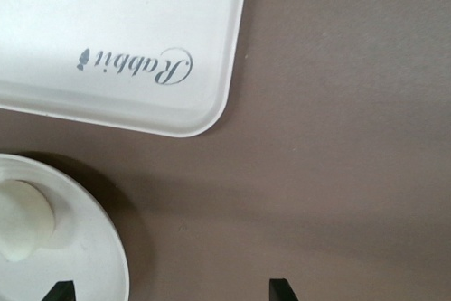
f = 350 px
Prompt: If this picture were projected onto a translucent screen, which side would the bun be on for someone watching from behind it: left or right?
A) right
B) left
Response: A)

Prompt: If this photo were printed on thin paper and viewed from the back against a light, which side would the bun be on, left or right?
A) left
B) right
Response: B)

